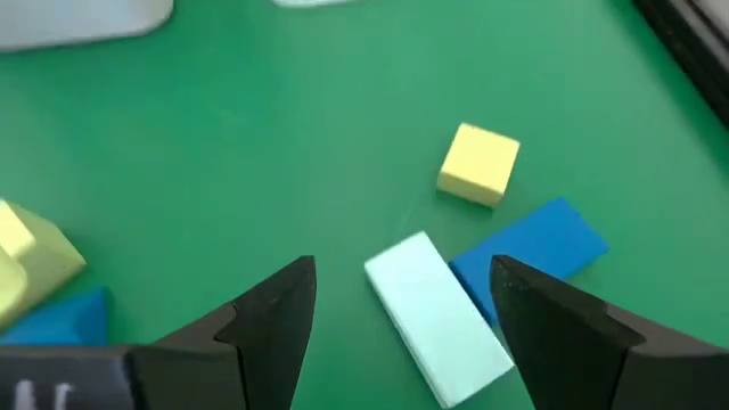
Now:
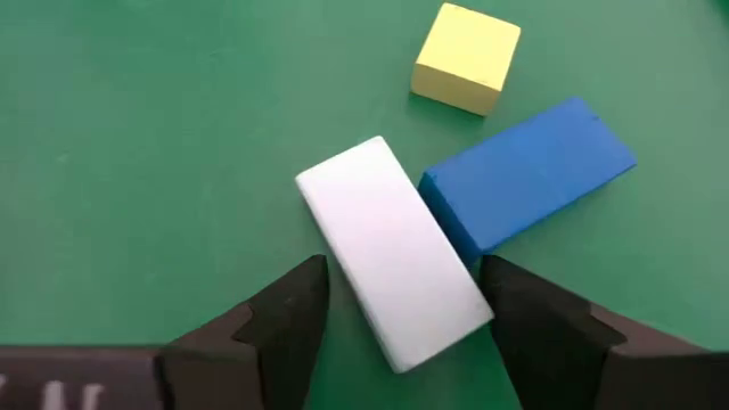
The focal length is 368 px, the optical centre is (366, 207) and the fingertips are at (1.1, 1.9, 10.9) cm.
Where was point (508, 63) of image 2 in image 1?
[509, 171]
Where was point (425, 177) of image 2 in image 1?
[453, 264]
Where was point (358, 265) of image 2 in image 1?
[412, 326]
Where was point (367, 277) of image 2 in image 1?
[418, 333]
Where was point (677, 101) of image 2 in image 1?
[641, 200]
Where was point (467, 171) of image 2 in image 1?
[485, 255]
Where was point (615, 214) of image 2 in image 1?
[593, 289]
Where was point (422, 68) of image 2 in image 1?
[445, 175]
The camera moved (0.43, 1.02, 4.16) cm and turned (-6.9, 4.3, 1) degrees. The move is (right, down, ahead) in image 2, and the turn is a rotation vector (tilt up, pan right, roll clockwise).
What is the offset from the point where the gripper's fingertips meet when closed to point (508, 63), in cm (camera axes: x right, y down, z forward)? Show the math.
Match in image 1: (509, 171)
Lens distortion: small
Without the rotation = (509, 171) rotated by (6.9, -4.3, -1) degrees = (479, 125)
Shift in y = 125 - 63 = 62 px
Pixels from centre = 125 - 207 = -82 px
Depth = (focal length * move down - pixels from centre * move ahead) / shift = (368 * 1.02 - (-82) * 4.16) / 62 = (375.36 - (-341.12)) / 62 = 716.48 / 62 = 11.6 cm
Right of the camera = (x - centre x) * depth / focal length = (508 - 366) * 11.6 / 368 = 4.5 cm
Down from the camera = (y - centre y) * depth / focal length = (63 - 207) * 11.6 / 368 = -4.5 cm
From the fingertips = (right, down, depth) - fingertips = (4.5, -4.5, 11.6) - (1.1, 1.9, 10.9) = (3.4, -6.4, 0.7) cm
Between the fingers? no
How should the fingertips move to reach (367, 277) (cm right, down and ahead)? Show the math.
Match in image 1: (418, 333)
Lens distortion: small, but the point shifts too little to triangulate reliably
Depth: about 8.9 cm
Right of the camera = (x - centre x) * depth / focal length = (367 - 366) * 8.9 / 368 = 0.0 cm
Down from the camera = (y - centre y) * depth / focal length = (277 - 207) * 8.9 / 368 = 1.7 cm
From the fingertips = (right, down, depth) - fingertips = (0.0, 1.7, 8.9) - (1.1, 1.9, 10.9) = (-1.1, -0.2, -2.0) cm
Between the fingers? yes
